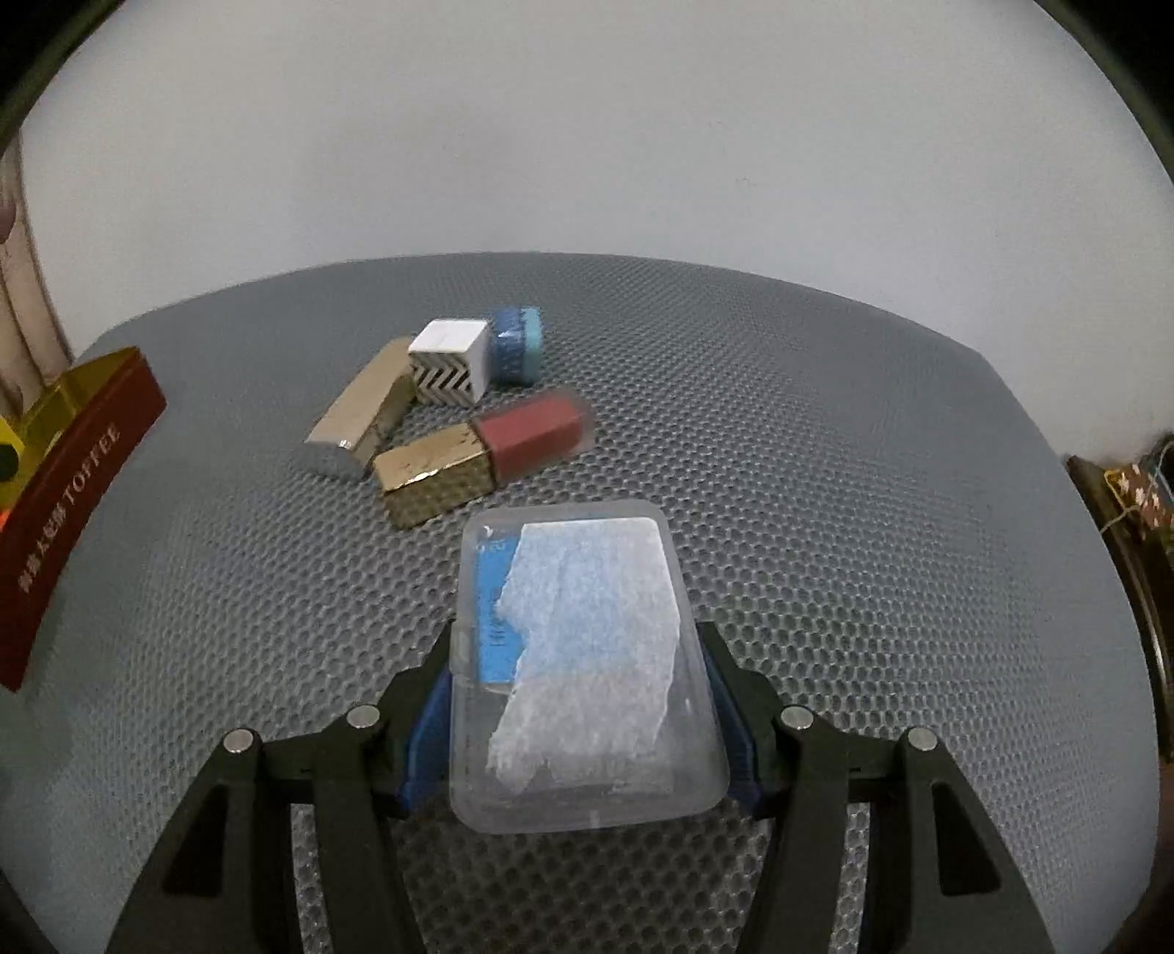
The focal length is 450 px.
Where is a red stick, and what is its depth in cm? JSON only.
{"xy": [485, 459], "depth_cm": 17.1}
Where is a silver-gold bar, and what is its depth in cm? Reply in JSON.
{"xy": [360, 415], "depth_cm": 18.5}
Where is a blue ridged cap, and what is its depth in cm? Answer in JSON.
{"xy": [518, 346], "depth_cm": 21.4}
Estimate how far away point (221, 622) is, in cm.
13.2
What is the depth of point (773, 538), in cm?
16.8
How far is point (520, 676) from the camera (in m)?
0.094
